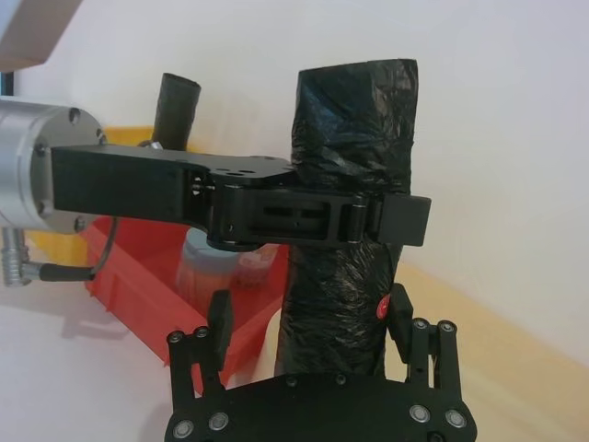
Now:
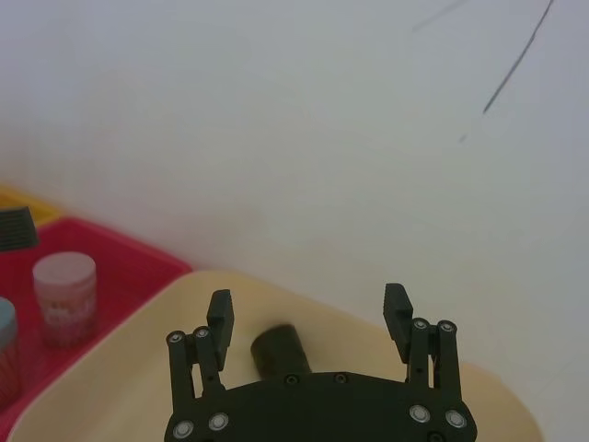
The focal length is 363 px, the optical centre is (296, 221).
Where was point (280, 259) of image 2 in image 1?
[441, 254]
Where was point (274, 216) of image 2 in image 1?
[448, 213]
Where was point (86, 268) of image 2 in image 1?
hidden
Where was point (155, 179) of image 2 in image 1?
hidden
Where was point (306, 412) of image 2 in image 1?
on the gripper
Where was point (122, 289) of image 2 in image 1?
[283, 254]
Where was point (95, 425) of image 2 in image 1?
hidden
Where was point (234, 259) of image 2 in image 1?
hidden
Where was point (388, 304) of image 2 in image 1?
on the gripper
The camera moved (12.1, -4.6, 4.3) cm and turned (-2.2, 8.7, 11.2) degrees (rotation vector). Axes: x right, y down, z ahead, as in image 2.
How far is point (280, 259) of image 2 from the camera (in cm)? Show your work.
Same point in image 1: (441, 254)
Lens distortion: small
With the camera's turn undone = (441, 254) rotated by (2.2, -8.7, -11.2) degrees = (383, 217)
Parallax in x = 383 - 280 = 103 px
Pixels from centre = 383 - 296 = 87 px
Depth = (focal length * move right - pixels from centre * move ahead) / parallax = (363 * 12.1 - 87 * 4.3) / 103 = (4392.3 - 374.1) / 103 = 4018.2 / 103 = 39.0 cm
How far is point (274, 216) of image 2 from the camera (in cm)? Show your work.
Same point in image 1: (448, 213)
Lens distortion: small
With the camera's turn undone = (448, 213) rotated by (2.2, -8.7, -11.2) degrees = (382, 177)
Parallax in x = 382 - 274 = 108 px
Pixels from centre = 382 - 296 = 86 px
Depth = (focal length * move right - pixels from centre * move ahead) / parallax = (363 * 12.1 - 86 * 4.3) / 108 = (4392.3 - 369.8) / 108 = 4022.5 / 108 = 37.2 cm
